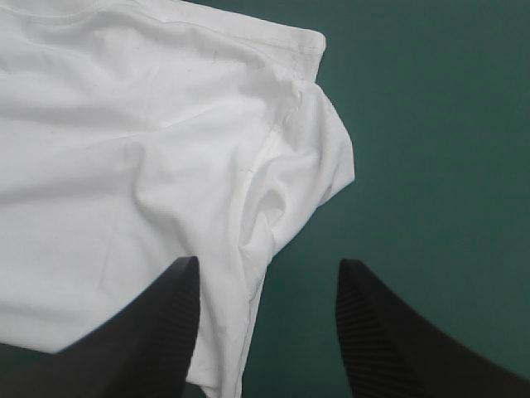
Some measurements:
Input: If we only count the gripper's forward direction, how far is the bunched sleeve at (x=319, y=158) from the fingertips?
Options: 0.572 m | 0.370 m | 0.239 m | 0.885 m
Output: 0.239 m
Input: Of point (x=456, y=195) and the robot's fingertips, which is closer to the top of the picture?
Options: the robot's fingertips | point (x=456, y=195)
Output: point (x=456, y=195)
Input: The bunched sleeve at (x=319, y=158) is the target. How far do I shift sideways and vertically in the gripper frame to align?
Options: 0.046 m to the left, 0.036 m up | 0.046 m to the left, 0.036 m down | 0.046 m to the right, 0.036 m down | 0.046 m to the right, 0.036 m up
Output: 0.046 m to the right, 0.036 m down
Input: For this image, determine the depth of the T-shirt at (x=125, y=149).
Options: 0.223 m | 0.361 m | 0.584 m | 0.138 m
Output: 0.361 m
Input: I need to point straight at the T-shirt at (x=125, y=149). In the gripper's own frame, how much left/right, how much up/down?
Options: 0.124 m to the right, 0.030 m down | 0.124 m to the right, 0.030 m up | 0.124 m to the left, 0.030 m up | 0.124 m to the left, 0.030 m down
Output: 0.124 m to the left, 0.030 m down
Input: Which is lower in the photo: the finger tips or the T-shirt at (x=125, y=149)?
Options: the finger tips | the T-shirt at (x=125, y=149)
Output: the finger tips
